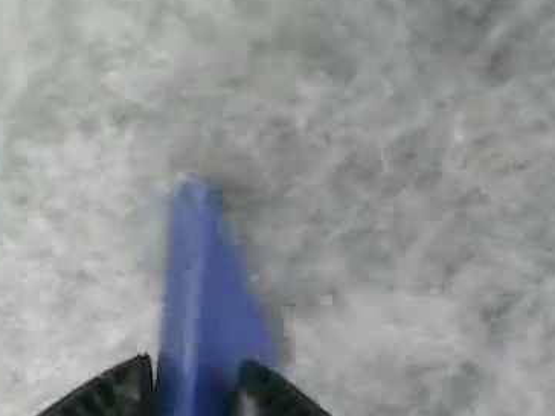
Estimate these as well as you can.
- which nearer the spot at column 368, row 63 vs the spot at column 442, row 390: spot at column 368, row 63
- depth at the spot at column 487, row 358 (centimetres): 14.3
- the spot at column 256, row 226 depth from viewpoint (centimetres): 13.0
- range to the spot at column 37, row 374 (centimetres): 13.9
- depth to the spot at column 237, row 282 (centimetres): 13.0
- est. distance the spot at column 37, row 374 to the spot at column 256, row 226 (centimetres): 5.7
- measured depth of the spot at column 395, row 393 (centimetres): 14.5
